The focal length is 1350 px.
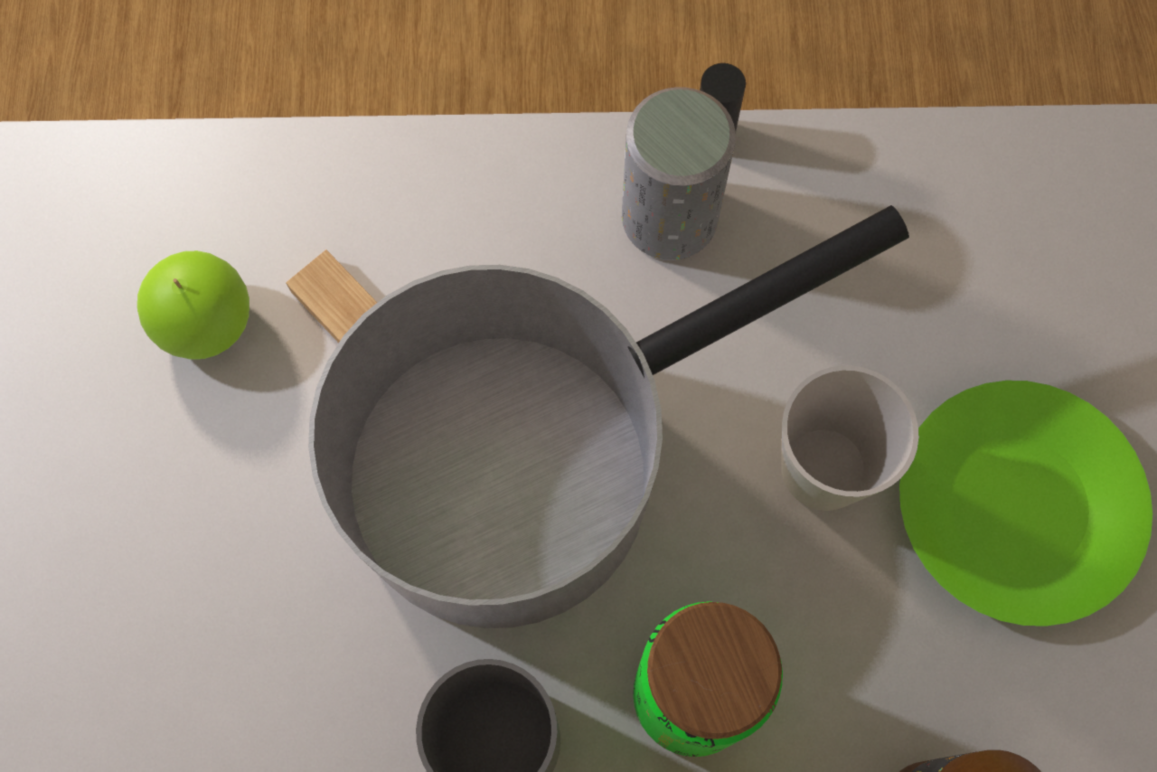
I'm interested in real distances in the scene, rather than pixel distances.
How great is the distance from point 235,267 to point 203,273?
0.226 feet

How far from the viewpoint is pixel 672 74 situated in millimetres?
1693

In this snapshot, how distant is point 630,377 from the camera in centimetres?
82.1

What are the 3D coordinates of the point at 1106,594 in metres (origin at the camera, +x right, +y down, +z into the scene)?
(0.324, 0.128, 0.829)

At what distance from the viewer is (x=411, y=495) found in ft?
2.836

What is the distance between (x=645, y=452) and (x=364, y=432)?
0.604 ft

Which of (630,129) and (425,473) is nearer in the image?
(630,129)

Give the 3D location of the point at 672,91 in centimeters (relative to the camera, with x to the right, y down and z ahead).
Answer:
(5.7, -17.8, 81.9)

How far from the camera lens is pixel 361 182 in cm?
93.7

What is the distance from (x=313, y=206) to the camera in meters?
0.931

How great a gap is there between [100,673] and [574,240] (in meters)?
0.412

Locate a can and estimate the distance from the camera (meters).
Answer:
(675, 172), 0.803 meters

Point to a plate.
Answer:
(1026,503)

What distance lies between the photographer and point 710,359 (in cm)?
89.6

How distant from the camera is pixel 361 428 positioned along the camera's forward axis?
873 mm

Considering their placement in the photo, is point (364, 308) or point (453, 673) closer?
point (453, 673)

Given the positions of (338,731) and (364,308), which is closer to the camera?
(338,731)

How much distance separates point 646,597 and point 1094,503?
0.954 feet

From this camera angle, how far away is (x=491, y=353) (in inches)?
35.18
